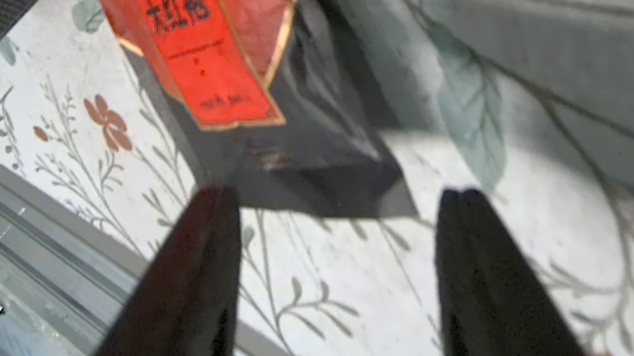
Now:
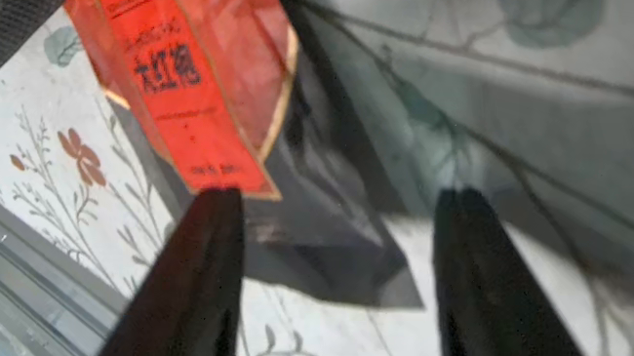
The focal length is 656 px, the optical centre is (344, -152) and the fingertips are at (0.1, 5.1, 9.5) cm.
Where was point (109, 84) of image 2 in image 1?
[124, 32]
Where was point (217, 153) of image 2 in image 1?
[225, 85]
